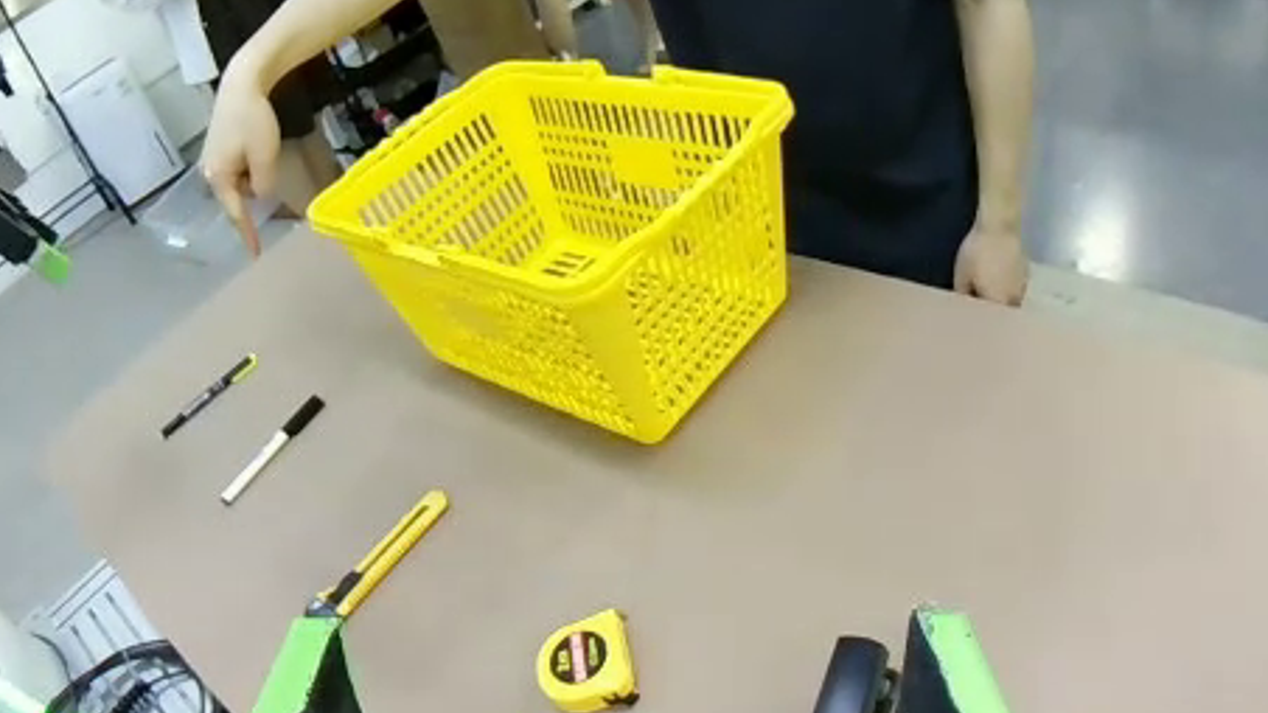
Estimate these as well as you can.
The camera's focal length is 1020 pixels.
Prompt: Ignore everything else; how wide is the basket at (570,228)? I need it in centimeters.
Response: 33.6 centimeters.

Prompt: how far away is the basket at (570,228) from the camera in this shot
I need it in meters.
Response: 0.997 meters.

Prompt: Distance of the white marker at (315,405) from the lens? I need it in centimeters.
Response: 93.6 centimeters.

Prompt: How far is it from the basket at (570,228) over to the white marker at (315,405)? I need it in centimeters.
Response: 30.1 centimeters.

